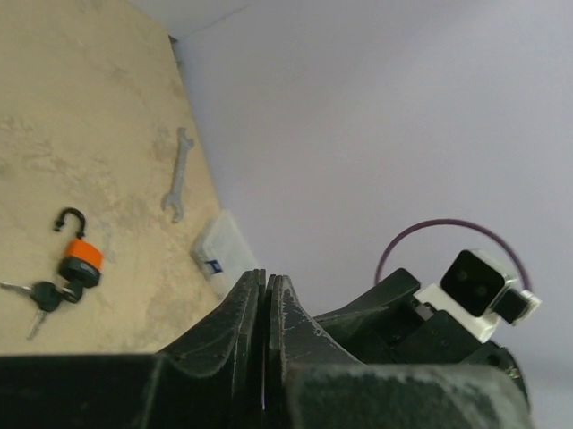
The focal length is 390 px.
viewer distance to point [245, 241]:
805 millimeters
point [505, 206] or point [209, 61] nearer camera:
point [505, 206]
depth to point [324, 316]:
241 millimeters
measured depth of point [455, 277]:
305 millimeters
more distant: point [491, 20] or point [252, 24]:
point [252, 24]
